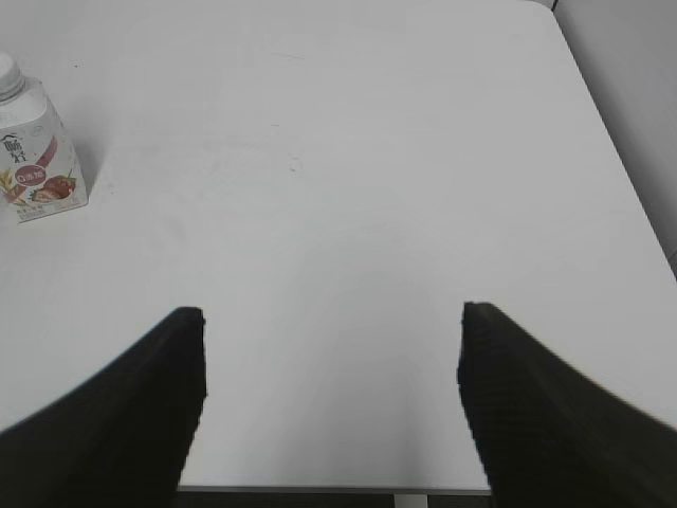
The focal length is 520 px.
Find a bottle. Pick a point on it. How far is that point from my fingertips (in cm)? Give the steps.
Where the fingertips would meet: pixel (336, 343), depth: about 12.1 cm
Bottle: pixel (37, 148), depth: about 41.2 cm
Ahead = object depth - fingertip depth = 41.2 - 12.1 = 29.1 cm
Right of the fingertips: about -23.8 cm
Down from the fingertips: about -9.3 cm
Straight-line distance = sqrt(ahead^2 + right^2 + down^2) = sqrt(29.1^2 + (-23.8)^2 + (-9.3)^2) = 38.7 cm
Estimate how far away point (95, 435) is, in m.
0.071
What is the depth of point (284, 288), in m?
0.412
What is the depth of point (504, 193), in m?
0.489
